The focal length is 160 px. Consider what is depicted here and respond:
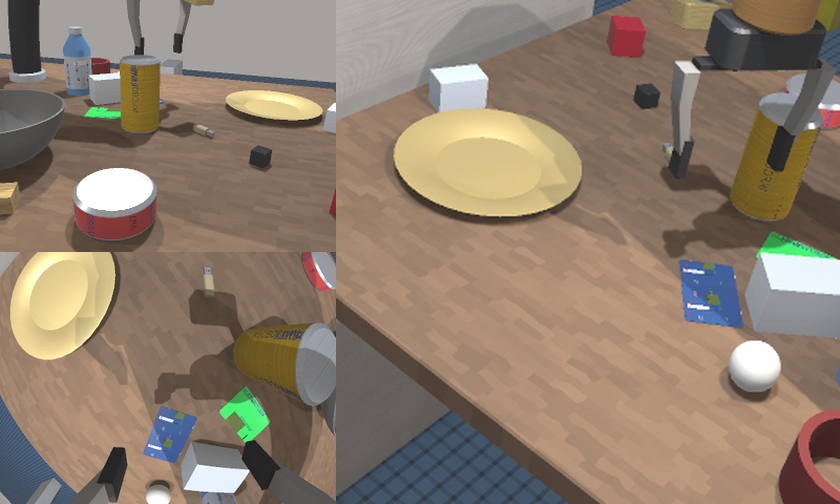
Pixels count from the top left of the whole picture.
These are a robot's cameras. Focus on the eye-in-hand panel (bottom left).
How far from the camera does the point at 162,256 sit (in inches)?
6.92

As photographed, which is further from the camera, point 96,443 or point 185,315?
point 96,443

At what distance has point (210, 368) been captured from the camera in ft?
0.681

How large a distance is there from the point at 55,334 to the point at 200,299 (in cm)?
19.9

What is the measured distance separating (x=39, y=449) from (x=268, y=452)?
0.440m

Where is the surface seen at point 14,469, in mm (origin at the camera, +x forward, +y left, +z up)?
(1307, 2143, -1276)

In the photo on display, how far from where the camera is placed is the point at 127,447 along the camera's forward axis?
0.228m

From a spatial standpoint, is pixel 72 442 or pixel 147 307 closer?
pixel 147 307

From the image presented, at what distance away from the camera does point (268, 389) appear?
0.709 feet

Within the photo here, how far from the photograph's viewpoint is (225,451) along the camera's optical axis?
22.3 centimetres

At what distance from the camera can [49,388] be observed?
20.6cm

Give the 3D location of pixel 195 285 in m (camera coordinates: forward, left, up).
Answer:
(0.185, -0.037, 0.118)

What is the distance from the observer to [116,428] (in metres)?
0.221

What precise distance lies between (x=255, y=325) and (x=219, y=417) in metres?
0.138

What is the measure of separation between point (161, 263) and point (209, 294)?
7.6 cm

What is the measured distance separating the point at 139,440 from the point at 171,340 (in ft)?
0.488

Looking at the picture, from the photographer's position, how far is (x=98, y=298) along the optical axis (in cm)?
17.4

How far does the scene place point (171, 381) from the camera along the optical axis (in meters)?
0.209

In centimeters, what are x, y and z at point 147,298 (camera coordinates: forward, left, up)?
(18.7, 2.5, 9.9)

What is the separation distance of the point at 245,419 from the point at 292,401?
3.82 inches

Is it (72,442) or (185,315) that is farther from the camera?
(72,442)
